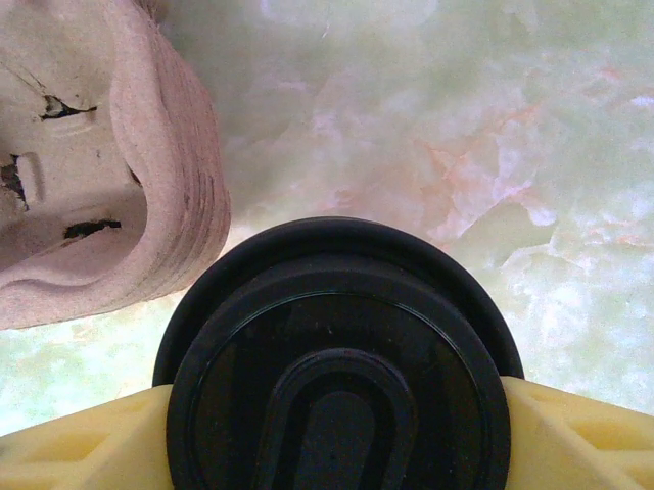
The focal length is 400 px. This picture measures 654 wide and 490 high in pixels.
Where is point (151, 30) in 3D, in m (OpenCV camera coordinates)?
(-0.051, -0.062, 0.114)

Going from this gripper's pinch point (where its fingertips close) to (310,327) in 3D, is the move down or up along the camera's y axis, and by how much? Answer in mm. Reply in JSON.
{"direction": "up", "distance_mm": 20}

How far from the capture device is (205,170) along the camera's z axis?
131 mm

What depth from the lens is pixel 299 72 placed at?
20.1cm

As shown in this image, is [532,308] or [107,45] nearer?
[107,45]

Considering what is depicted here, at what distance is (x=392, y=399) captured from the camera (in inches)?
3.20

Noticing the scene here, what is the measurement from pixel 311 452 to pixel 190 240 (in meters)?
0.072

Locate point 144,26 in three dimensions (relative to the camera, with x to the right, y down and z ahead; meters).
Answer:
(-0.052, -0.062, 0.111)

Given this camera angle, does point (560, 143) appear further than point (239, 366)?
Yes

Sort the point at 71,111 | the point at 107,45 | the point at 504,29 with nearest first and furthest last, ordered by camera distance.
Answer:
the point at 107,45 → the point at 71,111 → the point at 504,29

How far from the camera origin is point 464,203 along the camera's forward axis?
0.657 ft

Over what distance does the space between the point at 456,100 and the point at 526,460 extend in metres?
0.171

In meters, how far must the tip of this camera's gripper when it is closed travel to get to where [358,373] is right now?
0.017

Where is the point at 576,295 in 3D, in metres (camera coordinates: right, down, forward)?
(0.125, 0.025, 0.200)

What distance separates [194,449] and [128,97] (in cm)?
9.2

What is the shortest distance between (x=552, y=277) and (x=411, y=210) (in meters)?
0.079

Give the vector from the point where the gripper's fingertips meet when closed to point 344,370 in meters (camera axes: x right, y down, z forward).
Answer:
(0.001, -0.011, -0.013)

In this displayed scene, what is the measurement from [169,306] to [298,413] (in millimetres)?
146

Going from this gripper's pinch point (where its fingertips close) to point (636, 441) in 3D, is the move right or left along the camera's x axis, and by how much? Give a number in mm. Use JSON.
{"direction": "right", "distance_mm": 49}

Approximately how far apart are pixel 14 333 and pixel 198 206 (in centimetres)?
16.3

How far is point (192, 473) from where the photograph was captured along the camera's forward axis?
0.080m

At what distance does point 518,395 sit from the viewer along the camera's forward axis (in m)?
0.079

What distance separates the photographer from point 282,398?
0.081 metres

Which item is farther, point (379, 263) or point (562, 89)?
point (562, 89)

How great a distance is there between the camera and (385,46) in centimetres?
19.9

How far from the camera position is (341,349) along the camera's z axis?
80mm

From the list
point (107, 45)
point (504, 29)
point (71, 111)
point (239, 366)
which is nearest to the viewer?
point (239, 366)
